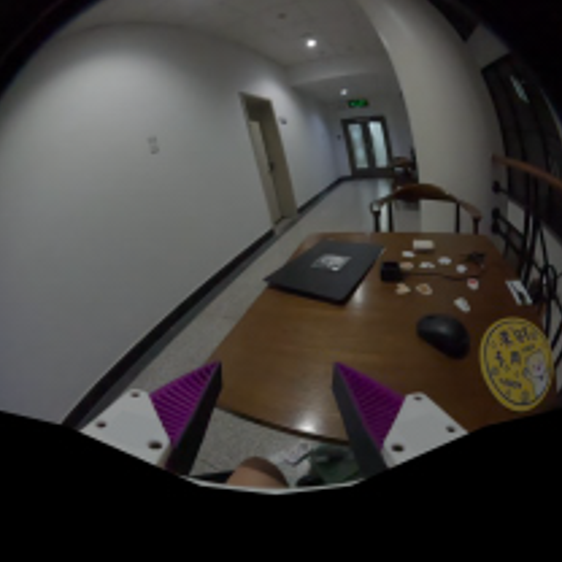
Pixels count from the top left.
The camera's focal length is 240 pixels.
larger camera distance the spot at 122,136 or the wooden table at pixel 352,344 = The spot at 122,136.
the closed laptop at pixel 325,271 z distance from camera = 61 cm.
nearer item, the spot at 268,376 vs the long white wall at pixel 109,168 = The spot at 268,376.
